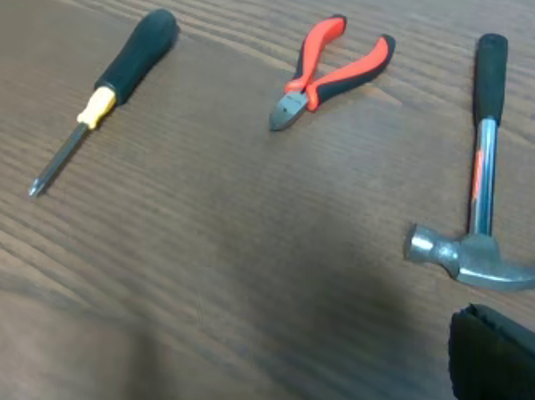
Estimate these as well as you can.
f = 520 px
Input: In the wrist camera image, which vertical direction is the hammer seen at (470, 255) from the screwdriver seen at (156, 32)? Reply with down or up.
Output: Down
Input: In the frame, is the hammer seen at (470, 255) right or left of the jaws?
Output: Right
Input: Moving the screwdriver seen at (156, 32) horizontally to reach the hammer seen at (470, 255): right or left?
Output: Right
